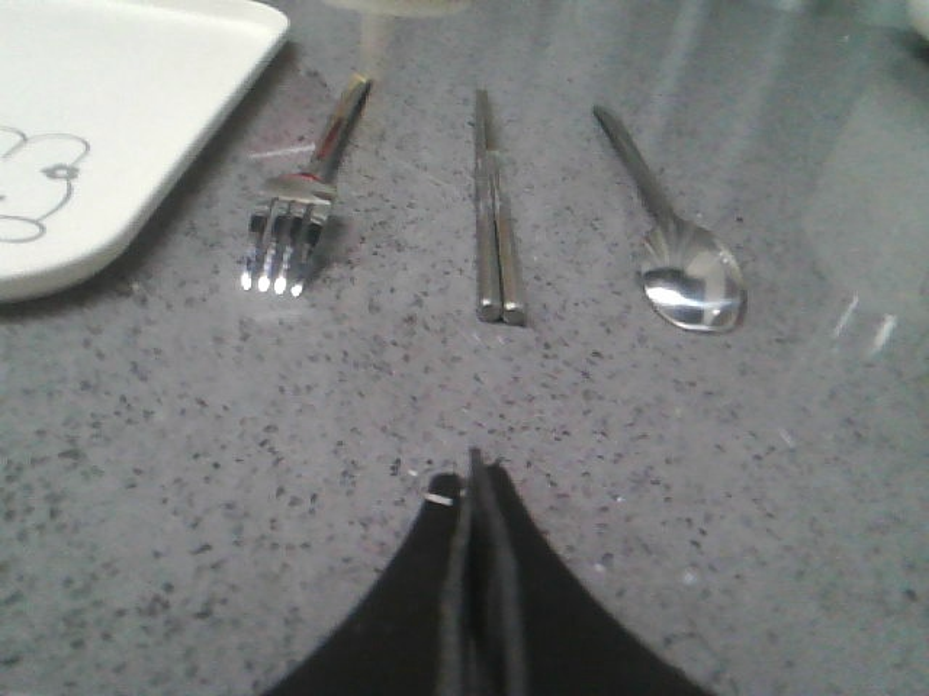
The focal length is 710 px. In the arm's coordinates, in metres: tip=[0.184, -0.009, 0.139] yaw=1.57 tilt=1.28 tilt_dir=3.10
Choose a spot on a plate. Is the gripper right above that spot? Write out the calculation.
Plate: pixel (118, 86)
Where the gripper would land: (458, 638)
Offset right in the picture ≈ -0.145 m
Offset up in the picture ≈ 0.228 m
Picture right, in the arm's axes = (cos(yaw), sin(yaw)) = (cos(1.57), sin(1.57)) = (0.001, 1.000)
Picture up, in the arm's axes = (-sin(yaw), cos(yaw)) = (-1.000, 0.001)
Move = offset right × picture right + offset up × picture up = -0.145 × (0.001, 1.000) + 0.228 × (-1.000, 0.001) = (-0.228, -0.145) m
Target = tip + move = (0.184, -0.009) + (-0.228, -0.145) = (-0.044, -0.154) m
Distance to move = √((-0.228)² + (-0.145)²) = 0.270 m
Lined up (within 0.02 m)? 0.270 ≥ 0.02, so no
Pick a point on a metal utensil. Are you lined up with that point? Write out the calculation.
Metal utensil: pixel (691, 276)
Where the gripper would land: (458, 638)
Offset right in the picture ≈ 0.081 m
Offset up in the picture ≈ 0.138 m
Picture right, in the arm's axes = (cos(yaw), sin(yaw)) = (cos(1.57), sin(1.57)) = (0.001, 1.000)
Picture up, in the arm's axes = (-sin(yaw), cos(yaw)) = (-1.000, 0.001)
Move = offset right × picture right + offset up × picture up = 0.081 × (0.001, 1.000) + 0.138 × (-1.000, 0.001) = (-0.138, 0.081) m
Target = tip + move = (0.184, -0.009) + (-0.138, 0.081) = (0.046, 0.072) m
Distance to move = √((-0.138)² + 0.081²) = 0.160 m
Lined up (within 0.02 m)? 0.160 ≥ 0.02, so no
